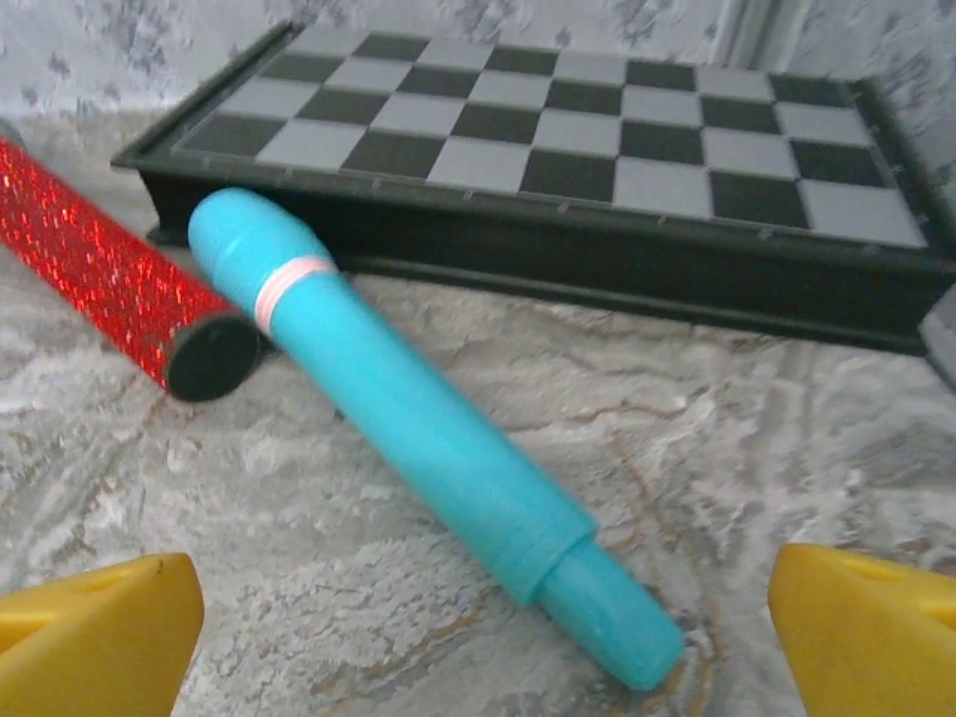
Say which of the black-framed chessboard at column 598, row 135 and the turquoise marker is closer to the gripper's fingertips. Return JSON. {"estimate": "turquoise marker"}
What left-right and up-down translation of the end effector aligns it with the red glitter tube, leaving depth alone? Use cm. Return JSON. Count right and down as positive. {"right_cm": -14.1, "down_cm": -0.7}
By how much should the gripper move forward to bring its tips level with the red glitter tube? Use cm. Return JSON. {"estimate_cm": 14.0}
